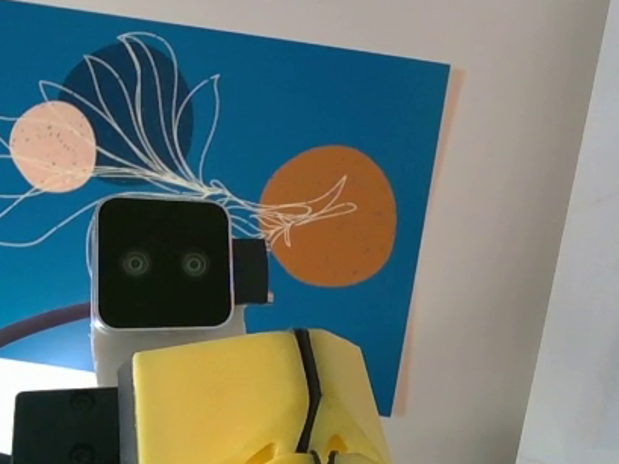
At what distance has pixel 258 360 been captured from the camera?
0.330 feet

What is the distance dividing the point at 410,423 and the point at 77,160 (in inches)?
19.37

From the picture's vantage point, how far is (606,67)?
56.0 cm

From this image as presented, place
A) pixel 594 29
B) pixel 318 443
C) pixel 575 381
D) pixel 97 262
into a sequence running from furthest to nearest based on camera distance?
pixel 594 29 > pixel 575 381 > pixel 97 262 > pixel 318 443

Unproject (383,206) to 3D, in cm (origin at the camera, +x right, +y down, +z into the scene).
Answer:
(8.4, -2.8, 67.7)

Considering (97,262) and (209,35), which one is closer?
(97,262)

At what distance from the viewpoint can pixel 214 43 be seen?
675 millimetres

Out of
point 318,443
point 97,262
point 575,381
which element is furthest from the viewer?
point 575,381

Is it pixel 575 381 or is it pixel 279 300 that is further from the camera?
pixel 279 300

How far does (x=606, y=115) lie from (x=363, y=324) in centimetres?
33.0

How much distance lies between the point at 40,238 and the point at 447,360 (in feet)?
1.619

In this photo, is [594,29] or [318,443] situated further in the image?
[594,29]

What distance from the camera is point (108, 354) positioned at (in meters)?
0.173

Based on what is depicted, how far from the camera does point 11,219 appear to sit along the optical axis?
0.693 m

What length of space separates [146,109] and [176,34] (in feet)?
0.294

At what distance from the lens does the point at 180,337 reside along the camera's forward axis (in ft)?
0.594

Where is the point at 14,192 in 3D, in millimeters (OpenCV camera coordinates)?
(-339, -44, 690)

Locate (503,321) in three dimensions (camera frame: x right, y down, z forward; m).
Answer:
(0.223, 0.103, 0.675)

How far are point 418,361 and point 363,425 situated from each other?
1.983ft

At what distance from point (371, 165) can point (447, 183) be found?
0.088 meters

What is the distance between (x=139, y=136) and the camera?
0.683m

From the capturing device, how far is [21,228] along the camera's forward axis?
693mm

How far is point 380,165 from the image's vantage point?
0.675 metres
